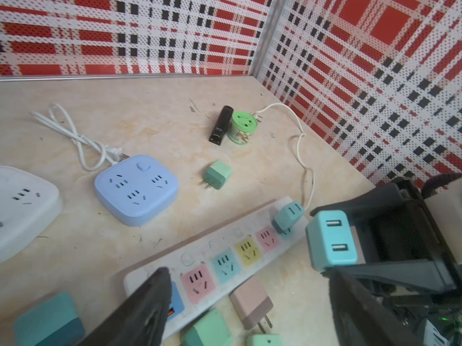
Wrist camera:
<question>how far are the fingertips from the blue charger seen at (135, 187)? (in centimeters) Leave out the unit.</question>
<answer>28.0</answer>
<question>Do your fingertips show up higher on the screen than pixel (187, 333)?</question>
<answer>yes</answer>
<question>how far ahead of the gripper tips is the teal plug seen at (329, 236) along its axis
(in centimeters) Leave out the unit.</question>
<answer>5.9</answer>
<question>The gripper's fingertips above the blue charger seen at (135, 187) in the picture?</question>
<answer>no</answer>
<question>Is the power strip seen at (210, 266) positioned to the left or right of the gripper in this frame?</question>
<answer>left</answer>
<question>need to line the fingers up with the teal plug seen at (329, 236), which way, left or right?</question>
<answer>right</answer>
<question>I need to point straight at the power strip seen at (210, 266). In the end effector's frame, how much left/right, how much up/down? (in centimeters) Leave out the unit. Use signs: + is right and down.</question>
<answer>[-5.2, 15.5]</answer>
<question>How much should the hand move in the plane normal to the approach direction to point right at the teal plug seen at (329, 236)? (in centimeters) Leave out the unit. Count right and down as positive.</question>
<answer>[6.5, 3.5]</answer>
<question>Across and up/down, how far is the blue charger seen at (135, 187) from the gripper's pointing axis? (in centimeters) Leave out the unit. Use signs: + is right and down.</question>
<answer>[-17.2, 8.5]</answer>
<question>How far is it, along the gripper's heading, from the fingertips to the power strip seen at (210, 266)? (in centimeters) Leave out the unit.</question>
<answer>12.9</answer>
